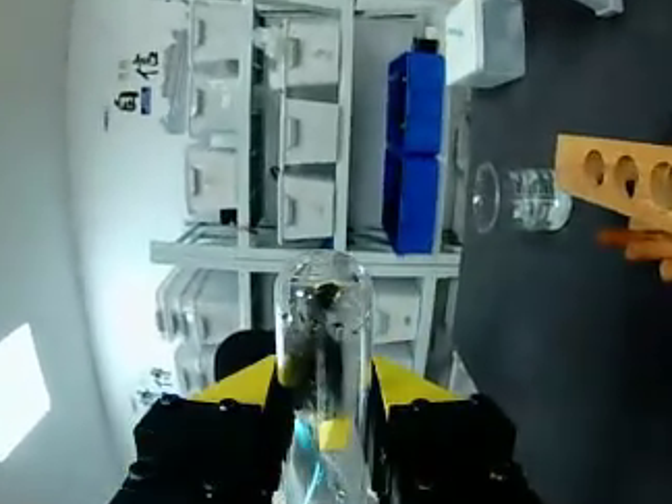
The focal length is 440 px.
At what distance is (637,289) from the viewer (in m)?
0.264

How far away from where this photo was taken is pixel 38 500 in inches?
75.84

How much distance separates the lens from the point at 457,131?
2086 millimetres

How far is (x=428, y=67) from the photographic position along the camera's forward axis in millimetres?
1605

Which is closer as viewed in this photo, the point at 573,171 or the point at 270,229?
the point at 573,171

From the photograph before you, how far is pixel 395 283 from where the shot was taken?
2.113 m

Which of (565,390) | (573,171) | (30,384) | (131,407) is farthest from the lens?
(131,407)

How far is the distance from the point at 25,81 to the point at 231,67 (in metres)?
1.237

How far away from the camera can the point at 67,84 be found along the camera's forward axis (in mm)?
2190

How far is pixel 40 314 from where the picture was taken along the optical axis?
85.22 inches

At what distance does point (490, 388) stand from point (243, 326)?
1.636 meters

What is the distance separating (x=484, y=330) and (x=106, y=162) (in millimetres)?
2438

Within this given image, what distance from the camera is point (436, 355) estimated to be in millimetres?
2318

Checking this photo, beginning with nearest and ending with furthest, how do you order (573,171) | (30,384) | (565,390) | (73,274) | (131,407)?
(573,171) → (565,390) → (30,384) → (73,274) → (131,407)

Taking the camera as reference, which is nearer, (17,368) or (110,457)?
(17,368)

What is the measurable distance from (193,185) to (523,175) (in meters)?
1.649

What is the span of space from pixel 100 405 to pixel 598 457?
343.2cm

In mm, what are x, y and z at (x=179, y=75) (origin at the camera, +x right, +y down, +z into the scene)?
(-872, -961, 2170)

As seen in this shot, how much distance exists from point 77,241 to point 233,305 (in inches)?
51.83

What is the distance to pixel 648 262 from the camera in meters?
0.253

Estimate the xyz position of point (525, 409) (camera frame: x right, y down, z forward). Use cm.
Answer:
(21.3, 18.3, 44.1)

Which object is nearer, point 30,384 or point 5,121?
point 5,121

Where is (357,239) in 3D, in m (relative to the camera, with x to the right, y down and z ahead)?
(0.114, -0.065, 2.299)
